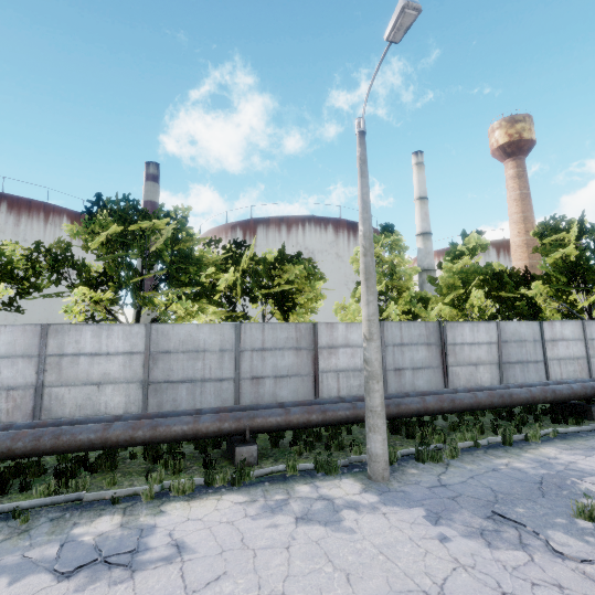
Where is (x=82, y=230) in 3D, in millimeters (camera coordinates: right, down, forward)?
(-7403, -2319, 11895)

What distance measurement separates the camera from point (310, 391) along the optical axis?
13035 mm

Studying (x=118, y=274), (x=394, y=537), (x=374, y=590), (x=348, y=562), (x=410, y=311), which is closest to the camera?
(x=374, y=590)

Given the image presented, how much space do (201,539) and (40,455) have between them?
4.50 metres

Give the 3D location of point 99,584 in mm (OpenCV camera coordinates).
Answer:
(-2680, 3876, 4944)

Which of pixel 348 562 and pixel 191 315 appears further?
pixel 191 315

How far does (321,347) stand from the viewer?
44.0 ft

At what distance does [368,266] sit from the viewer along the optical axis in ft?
28.6

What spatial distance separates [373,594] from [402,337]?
10625mm

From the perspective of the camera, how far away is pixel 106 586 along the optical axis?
4903mm

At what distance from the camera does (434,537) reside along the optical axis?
601 cm

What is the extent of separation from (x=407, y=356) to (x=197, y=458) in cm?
888

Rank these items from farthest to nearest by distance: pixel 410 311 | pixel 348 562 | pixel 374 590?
pixel 410 311
pixel 348 562
pixel 374 590

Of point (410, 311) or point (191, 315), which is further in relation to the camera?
point (410, 311)

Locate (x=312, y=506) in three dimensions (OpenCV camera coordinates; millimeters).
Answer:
(292, 4040, 7092)

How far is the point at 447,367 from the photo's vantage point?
49.3 ft

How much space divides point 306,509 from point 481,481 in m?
4.09

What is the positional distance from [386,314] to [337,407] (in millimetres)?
6474

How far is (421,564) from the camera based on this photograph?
532 centimetres

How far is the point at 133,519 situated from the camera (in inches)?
262

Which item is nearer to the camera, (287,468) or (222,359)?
(287,468)

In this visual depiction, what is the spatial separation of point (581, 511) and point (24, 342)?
13812 mm

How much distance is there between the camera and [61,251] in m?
12.8
